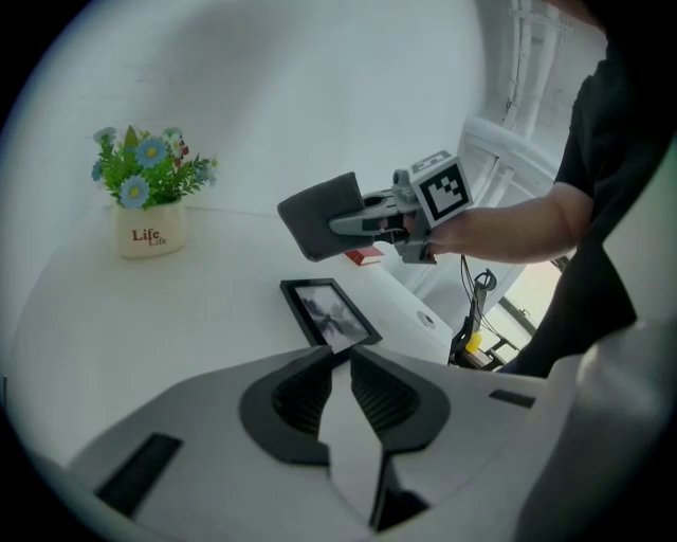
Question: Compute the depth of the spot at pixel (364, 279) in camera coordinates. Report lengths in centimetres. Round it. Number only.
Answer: 42

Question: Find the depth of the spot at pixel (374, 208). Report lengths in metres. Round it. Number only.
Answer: 0.21

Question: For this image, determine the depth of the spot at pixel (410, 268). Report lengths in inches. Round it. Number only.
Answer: 70

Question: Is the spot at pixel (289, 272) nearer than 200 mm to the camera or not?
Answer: No.

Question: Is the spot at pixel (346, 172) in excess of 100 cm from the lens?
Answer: No.

